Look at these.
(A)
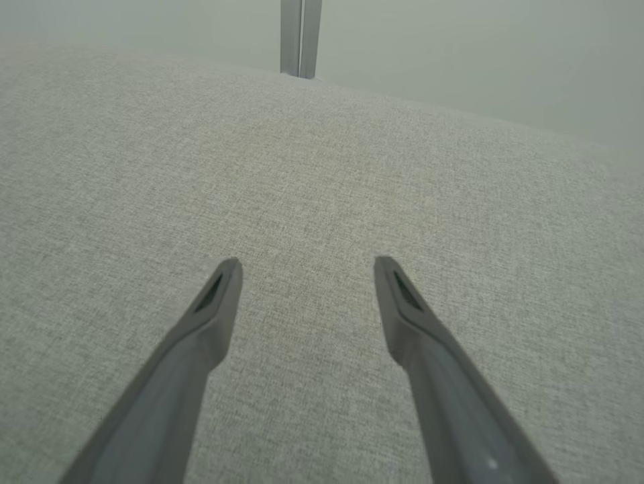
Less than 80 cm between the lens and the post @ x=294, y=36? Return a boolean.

true

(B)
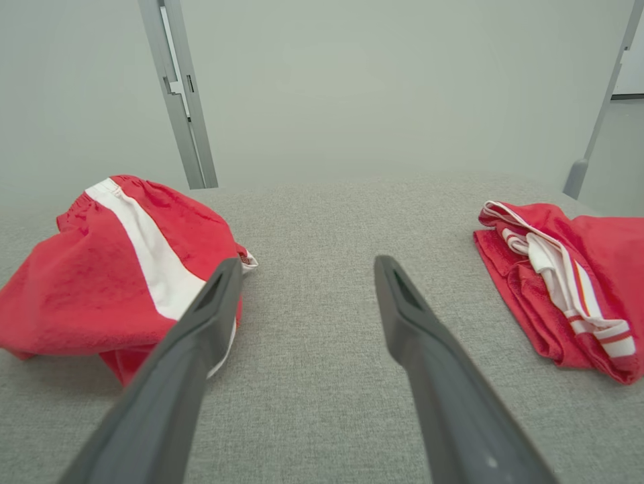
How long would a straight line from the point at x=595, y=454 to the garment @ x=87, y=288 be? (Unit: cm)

29.3

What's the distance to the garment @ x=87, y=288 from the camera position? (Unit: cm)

17.9

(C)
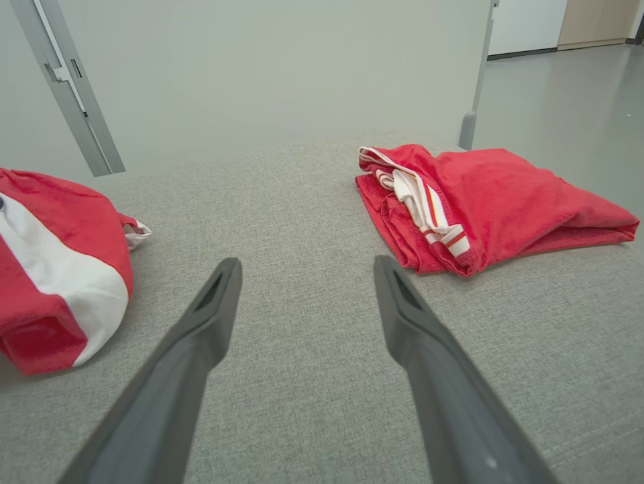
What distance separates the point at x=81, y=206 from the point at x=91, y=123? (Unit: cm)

60.7

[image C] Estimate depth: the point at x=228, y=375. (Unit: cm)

19.4

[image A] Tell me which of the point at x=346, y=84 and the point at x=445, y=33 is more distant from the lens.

point at x=346, y=84

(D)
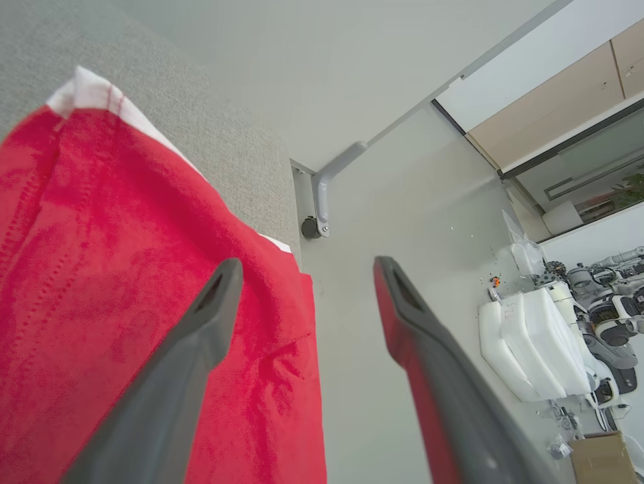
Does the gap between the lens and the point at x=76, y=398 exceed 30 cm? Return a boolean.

false

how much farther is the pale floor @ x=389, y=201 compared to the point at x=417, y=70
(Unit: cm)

88.2

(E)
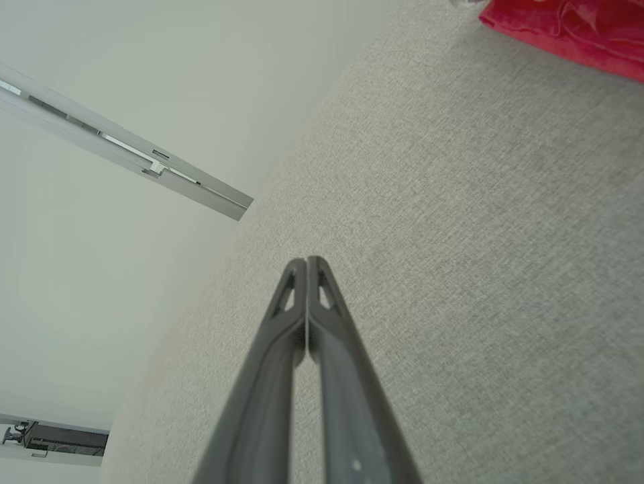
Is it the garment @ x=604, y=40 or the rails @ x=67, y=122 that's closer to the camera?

garment

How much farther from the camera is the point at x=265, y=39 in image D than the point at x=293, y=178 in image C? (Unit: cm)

23.6

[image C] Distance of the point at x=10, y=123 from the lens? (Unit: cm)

62.2

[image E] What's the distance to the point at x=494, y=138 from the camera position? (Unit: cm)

18.0

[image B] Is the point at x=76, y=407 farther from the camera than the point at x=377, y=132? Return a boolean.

false

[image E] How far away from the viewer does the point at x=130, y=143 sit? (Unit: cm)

66.4

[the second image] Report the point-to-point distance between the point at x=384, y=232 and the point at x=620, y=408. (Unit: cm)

21.2

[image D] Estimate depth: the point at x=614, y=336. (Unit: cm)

197.6

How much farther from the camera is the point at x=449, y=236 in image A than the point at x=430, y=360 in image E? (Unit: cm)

4.3

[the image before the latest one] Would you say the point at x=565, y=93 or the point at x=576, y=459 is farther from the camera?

point at x=565, y=93

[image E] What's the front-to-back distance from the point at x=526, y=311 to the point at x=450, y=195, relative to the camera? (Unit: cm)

4.6

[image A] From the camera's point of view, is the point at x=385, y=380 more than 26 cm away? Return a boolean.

false

